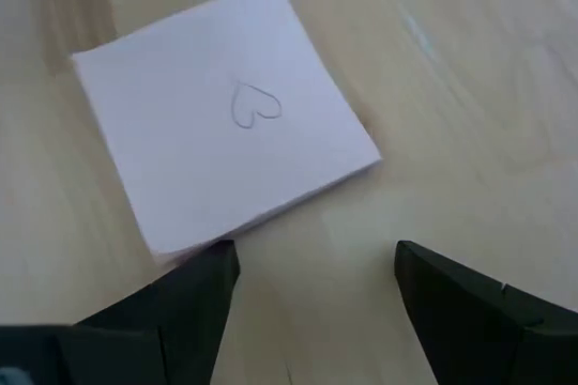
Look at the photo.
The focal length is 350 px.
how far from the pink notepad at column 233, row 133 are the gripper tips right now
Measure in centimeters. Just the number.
4.5
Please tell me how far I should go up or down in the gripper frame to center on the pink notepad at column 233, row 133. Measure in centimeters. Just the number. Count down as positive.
-3.6
